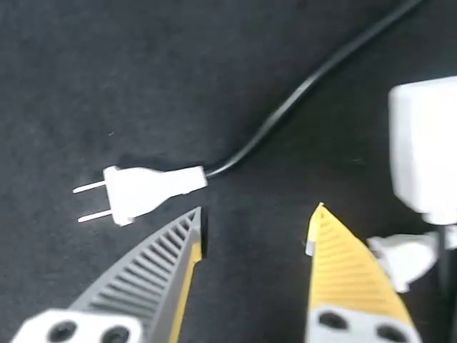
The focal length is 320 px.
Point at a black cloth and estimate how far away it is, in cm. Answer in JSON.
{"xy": [168, 82], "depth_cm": 13.2}
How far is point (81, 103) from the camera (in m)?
0.14
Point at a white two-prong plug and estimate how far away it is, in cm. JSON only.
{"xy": [136, 189], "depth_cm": 13.4}
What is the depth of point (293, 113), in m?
0.14
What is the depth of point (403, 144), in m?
0.13
